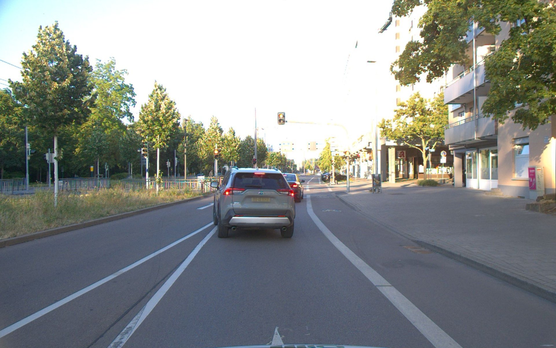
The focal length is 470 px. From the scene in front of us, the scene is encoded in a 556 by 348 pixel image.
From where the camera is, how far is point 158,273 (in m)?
7.19

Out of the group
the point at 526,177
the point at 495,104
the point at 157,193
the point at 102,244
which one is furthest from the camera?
the point at 157,193

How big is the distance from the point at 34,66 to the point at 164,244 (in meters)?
8.72

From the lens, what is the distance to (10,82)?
593 inches

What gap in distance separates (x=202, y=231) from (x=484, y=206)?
11.3m

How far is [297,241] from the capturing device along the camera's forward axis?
11.3 meters

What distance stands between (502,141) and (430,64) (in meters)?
8.03

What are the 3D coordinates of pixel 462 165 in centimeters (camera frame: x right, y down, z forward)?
(1432, -43, 3719)

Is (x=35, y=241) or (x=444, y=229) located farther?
(x=444, y=229)

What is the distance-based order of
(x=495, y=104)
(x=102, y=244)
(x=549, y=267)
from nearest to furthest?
1. (x=549, y=267)
2. (x=102, y=244)
3. (x=495, y=104)

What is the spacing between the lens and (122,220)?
48.6ft

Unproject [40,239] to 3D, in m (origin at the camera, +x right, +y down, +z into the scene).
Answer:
(-5.43, 1.45, 10.48)

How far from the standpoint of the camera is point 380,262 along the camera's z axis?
8.54m

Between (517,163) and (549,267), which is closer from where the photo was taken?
(549,267)

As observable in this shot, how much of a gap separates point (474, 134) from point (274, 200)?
2029 centimetres

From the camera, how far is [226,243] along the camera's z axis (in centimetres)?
1066

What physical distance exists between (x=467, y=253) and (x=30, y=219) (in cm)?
1109

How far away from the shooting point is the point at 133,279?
269 inches

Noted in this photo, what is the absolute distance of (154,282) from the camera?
6595mm

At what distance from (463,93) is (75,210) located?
78.6ft

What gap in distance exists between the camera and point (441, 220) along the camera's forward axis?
14682 millimetres

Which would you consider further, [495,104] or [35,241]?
[495,104]

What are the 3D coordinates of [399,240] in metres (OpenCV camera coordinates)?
(2.85, 1.62, 11.43)
